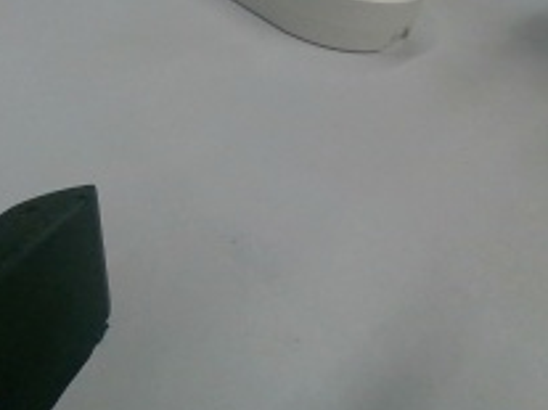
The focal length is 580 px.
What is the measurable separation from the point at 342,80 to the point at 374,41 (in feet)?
0.11

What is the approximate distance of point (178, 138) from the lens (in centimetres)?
22.4

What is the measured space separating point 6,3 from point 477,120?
224 mm

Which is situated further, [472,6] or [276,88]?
[472,6]

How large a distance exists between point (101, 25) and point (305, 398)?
19.0cm

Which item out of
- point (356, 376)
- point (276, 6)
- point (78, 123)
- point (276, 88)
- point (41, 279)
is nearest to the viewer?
point (41, 279)

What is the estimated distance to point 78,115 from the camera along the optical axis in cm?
22.1

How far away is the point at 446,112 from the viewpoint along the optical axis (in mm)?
274

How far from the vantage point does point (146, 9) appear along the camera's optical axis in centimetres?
28.1

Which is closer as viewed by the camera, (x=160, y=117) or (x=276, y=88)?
(x=160, y=117)

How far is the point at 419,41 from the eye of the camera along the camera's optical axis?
31.8 centimetres

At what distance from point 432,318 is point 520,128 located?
138 mm

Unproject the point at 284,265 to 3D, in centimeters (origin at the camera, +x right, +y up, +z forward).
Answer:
(0.4, -2.0, 19.2)

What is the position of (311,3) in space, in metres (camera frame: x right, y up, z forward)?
(0.018, 0.098, 0.274)

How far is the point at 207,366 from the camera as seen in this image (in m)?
0.16

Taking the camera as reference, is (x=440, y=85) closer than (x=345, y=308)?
No

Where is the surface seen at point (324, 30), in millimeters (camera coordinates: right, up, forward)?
(25, 87, 282)

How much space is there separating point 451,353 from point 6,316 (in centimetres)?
14.5

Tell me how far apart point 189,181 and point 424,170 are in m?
0.10

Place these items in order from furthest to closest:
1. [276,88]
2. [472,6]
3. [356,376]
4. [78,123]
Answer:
1. [472,6]
2. [276,88]
3. [78,123]
4. [356,376]

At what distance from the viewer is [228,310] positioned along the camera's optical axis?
6.95 inches

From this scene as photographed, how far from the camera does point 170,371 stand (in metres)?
0.16

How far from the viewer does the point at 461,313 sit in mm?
192
